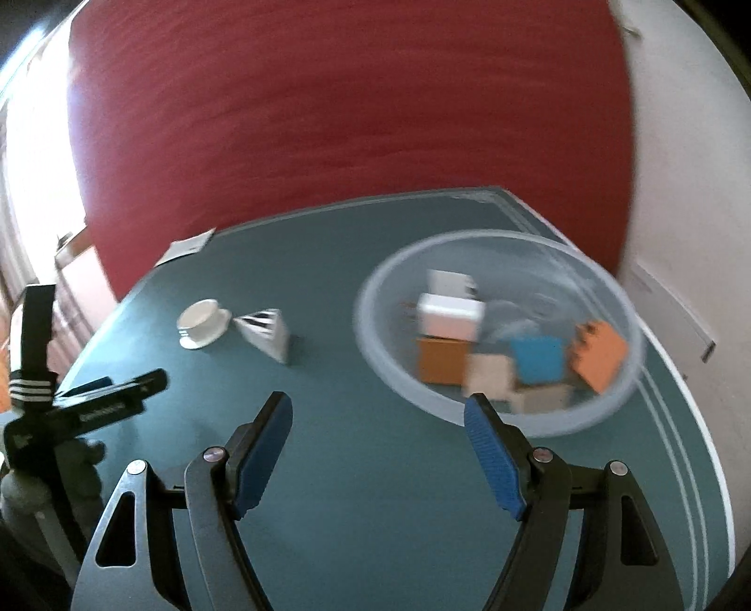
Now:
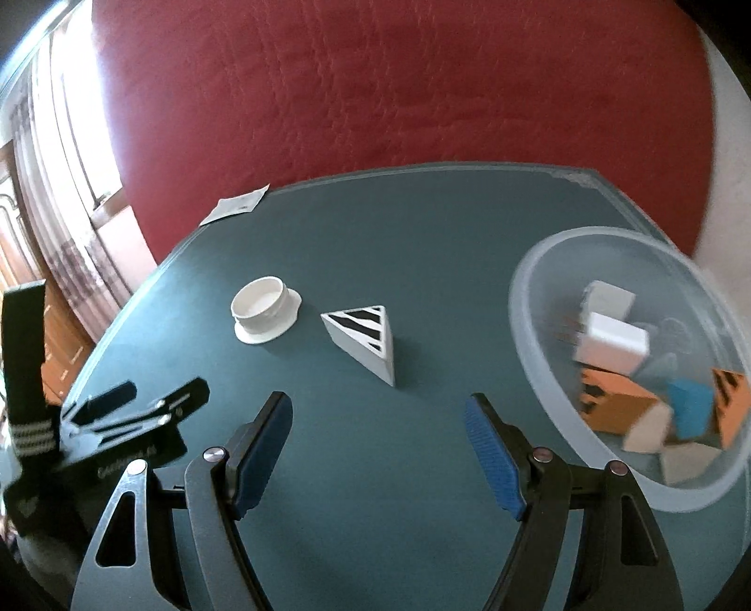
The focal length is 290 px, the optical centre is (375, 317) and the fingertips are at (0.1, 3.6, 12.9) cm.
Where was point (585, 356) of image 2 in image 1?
[427, 330]
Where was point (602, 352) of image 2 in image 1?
[438, 323]
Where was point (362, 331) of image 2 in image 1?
[259, 325]
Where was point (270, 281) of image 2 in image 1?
[208, 303]
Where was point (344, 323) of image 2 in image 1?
[249, 322]
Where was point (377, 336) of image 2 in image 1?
[269, 327]
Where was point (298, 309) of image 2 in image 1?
[228, 322]
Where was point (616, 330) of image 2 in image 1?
[451, 304]
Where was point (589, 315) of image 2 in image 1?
[424, 296]
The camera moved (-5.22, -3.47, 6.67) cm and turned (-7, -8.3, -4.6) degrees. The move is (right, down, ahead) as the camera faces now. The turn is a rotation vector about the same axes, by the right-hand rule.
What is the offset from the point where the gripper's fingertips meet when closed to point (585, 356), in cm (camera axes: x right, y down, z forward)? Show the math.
In image 1: (427, 330)
Lens distortion: too large to triangulate
Depth ≈ 13.7 cm
Right of the camera ≈ 12.4 cm
Down from the camera ≈ 2.3 cm
From the fingertips = (right, down, depth) - fingertips = (12.4, 2.3, 13.7) - (0.1, 3.6, 12.9) = (12.3, -1.3, 0.8) cm
If I closed now, would that point be between the fingertips? no
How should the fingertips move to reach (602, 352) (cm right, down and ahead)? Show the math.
In image 1: (438, 323)
Lens distortion: too large to triangulate
Depth ≈ 12.7 cm
Right of the camera ≈ 13.0 cm
Down from the camera ≈ 2.0 cm
From the fingertips = (right, down, depth) - fingertips = (13.0, 2.0, 12.7) - (0.1, 3.6, 12.9) = (12.9, -1.6, -0.2) cm
If I closed now, would that point be between the fingertips? no
